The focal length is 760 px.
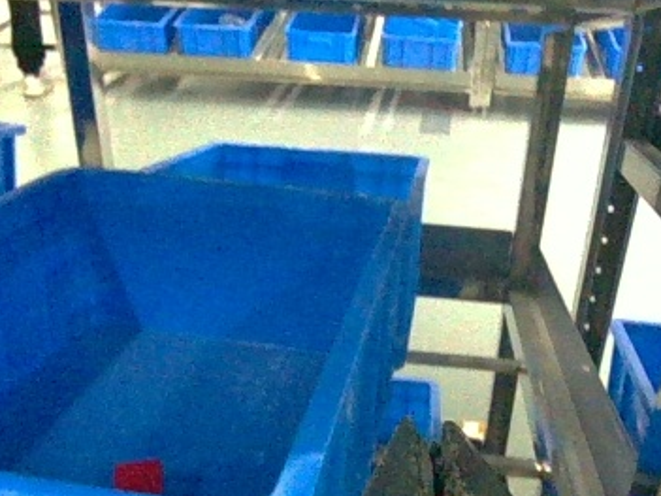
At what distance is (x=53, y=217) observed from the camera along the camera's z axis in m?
0.684

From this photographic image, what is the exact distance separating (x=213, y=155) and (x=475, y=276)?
0.414 metres

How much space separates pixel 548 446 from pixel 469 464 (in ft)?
2.133

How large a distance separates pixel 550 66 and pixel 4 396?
2.442ft

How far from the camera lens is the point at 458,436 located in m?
0.091

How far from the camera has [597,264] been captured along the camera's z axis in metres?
1.033

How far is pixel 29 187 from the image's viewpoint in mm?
656

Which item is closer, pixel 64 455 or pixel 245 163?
pixel 64 455

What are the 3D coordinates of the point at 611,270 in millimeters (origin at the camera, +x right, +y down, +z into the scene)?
(387, 32, 1034)

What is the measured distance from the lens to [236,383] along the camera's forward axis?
67.6cm

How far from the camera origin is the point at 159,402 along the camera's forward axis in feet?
2.124

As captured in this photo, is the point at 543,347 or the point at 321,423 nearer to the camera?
the point at 321,423

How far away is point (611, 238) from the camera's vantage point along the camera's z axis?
1.016 metres

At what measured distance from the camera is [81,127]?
111.7 centimetres

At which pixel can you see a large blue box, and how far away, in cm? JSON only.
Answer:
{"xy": [307, 423], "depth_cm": 32.9}

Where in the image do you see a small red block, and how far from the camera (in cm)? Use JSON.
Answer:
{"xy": [140, 474], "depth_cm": 50.8}

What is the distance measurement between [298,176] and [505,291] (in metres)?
0.342

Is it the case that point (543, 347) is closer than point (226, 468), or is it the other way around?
point (226, 468)

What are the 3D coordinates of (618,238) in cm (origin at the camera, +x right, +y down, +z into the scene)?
(38.9, -1.2, 101.2)
